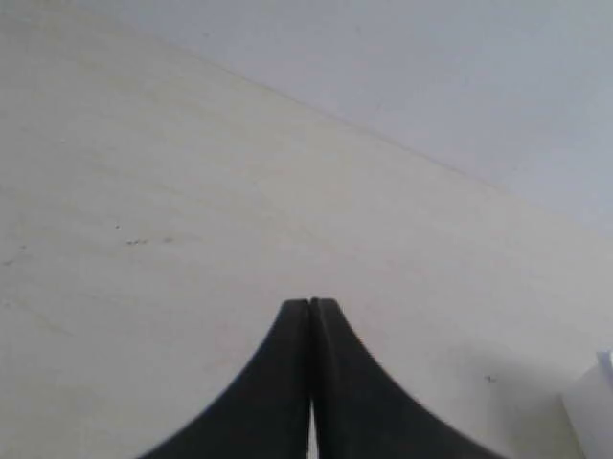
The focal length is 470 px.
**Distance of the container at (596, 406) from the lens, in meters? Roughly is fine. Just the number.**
0.40

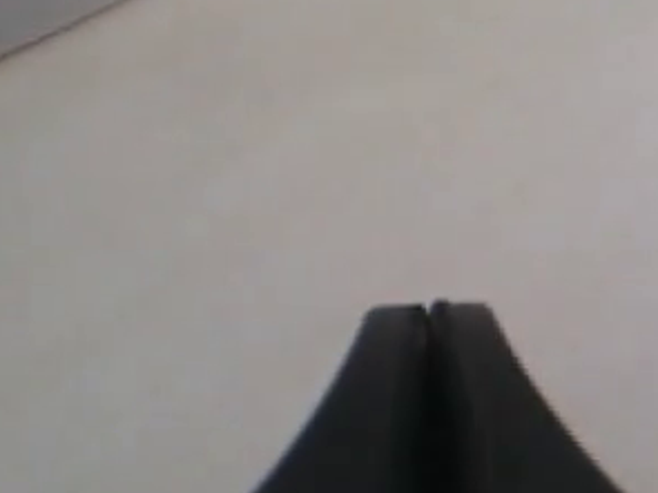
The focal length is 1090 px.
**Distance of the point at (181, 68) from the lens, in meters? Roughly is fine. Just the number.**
0.38

